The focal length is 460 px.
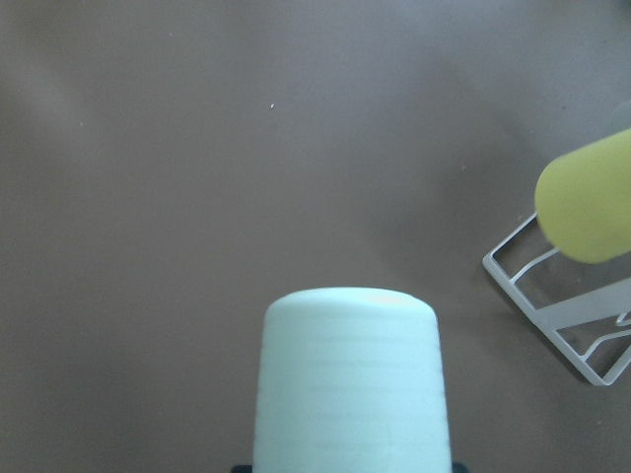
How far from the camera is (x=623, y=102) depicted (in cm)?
48.5

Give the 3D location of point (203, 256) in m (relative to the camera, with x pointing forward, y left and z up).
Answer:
(0.383, 0.094, -0.015)

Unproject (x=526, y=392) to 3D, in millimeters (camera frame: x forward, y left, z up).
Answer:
(360, -166, -121)

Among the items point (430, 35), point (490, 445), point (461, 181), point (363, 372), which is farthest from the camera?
point (430, 35)

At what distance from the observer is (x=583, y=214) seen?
0.277 meters

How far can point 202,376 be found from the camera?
34.6cm

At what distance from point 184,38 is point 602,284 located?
46.0 centimetres

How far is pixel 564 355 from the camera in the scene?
0.367m

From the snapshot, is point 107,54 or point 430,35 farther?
point 430,35

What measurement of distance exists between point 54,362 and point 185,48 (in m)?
0.317

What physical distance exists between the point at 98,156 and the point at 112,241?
86 mm

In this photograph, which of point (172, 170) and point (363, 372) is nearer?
point (363, 372)

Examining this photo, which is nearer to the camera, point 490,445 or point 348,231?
point 490,445

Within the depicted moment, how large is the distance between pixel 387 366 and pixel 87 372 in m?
0.306

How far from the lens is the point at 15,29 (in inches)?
17.94

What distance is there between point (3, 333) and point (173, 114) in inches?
9.15

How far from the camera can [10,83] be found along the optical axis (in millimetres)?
432

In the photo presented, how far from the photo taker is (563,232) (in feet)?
0.966

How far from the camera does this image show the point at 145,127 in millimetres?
426

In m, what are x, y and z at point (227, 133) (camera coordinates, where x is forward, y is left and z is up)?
(0.432, 0.083, 0.100)

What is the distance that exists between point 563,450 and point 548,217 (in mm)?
183

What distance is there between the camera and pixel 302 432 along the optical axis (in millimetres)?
103

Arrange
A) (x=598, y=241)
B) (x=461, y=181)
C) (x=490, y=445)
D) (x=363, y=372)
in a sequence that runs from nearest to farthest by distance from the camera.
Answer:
(x=363, y=372) < (x=598, y=241) < (x=490, y=445) < (x=461, y=181)
